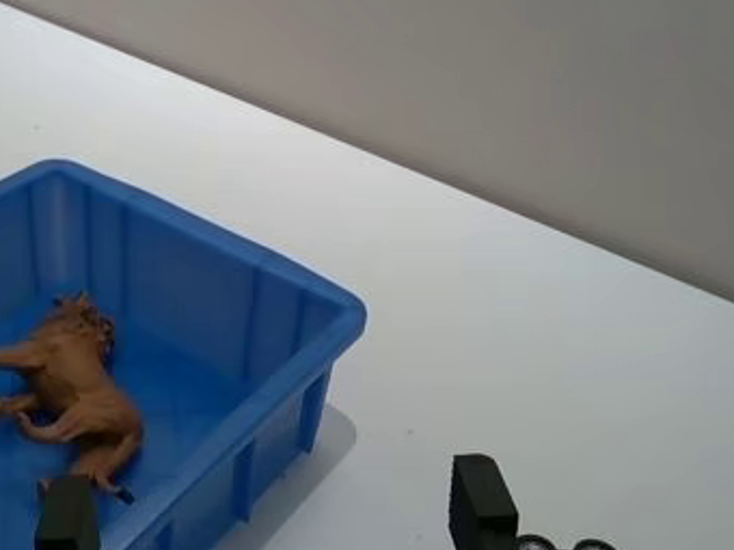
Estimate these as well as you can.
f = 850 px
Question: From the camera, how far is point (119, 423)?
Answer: about 33.6 cm

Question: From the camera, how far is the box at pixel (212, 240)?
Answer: about 36.5 cm

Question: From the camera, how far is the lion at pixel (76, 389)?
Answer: about 34.0 cm

